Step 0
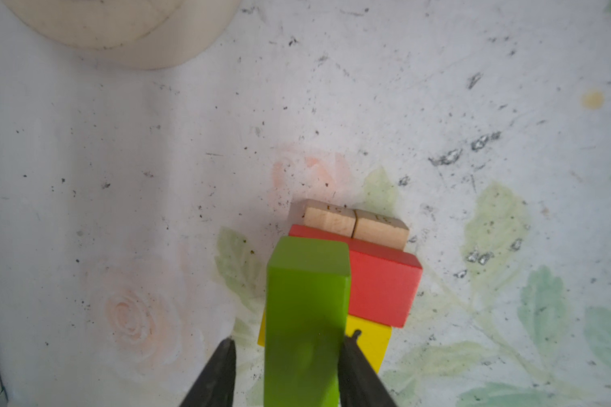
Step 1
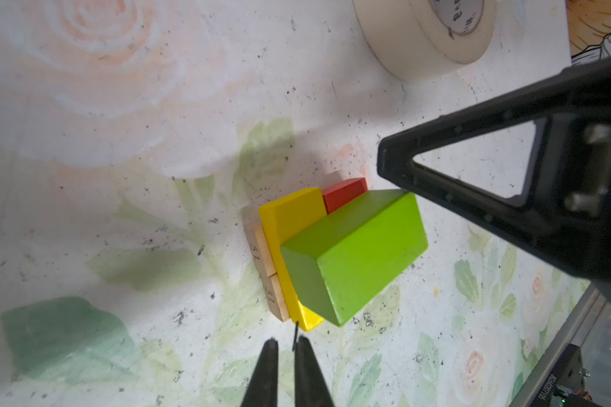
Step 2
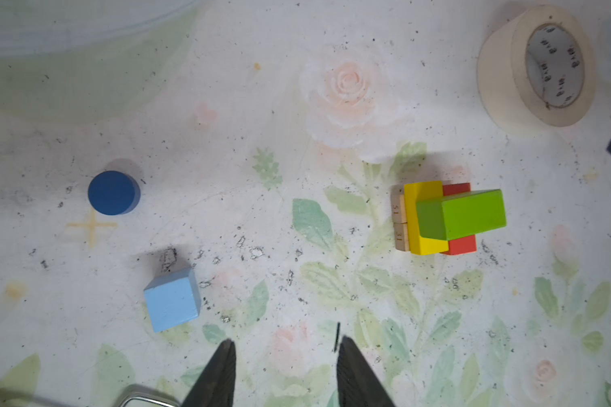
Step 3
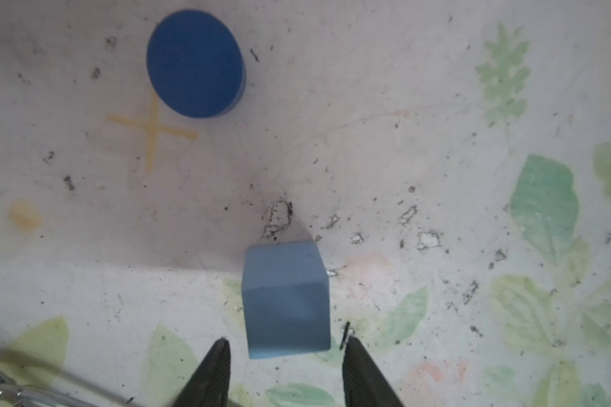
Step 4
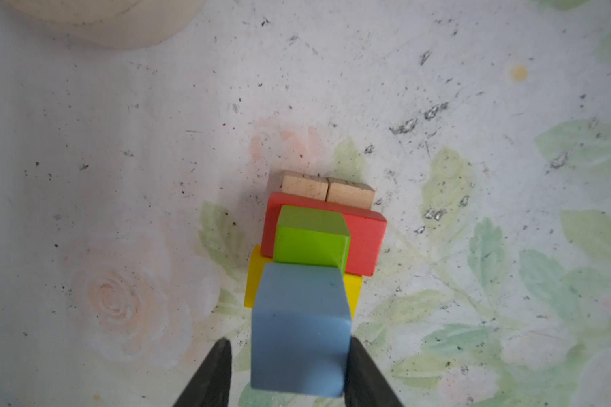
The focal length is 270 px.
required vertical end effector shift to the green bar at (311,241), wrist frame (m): up by 0.026
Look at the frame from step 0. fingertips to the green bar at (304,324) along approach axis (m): 0.007
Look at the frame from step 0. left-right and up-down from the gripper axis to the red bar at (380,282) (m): right by 0.042 and up by 0.003
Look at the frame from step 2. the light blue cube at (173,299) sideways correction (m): left by 0.078
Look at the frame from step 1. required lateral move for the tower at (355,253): right
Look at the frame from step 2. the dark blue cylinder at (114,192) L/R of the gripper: left
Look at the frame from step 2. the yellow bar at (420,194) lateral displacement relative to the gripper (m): right by 0.119
